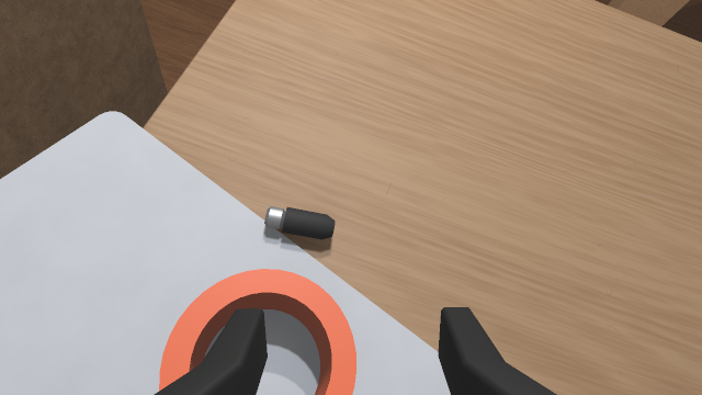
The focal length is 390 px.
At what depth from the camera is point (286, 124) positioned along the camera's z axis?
0.35 metres

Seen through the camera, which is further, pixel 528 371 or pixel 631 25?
pixel 631 25

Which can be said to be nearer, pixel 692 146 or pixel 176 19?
pixel 692 146

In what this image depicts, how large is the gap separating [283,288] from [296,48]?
0.27m

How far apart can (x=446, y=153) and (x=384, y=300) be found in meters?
0.16

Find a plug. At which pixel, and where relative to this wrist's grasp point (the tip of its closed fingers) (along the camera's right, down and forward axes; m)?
(299, 222), offset (-0.038, -0.024, 0.164)

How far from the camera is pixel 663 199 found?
0.41 meters

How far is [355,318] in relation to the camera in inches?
11.02

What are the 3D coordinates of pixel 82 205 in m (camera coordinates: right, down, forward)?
(-0.192, 0.006, 0.276)

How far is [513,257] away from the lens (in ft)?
1.10

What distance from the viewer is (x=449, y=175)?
1.187 feet

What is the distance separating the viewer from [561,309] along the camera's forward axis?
32.1 cm

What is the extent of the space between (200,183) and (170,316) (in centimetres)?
10.1

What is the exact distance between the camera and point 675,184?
1.381ft

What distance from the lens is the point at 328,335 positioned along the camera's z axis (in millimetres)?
224

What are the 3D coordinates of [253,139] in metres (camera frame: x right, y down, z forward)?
(-0.084, -0.050, 0.335)

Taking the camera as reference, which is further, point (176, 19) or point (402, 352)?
point (176, 19)

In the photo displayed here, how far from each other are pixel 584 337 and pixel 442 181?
0.17 meters
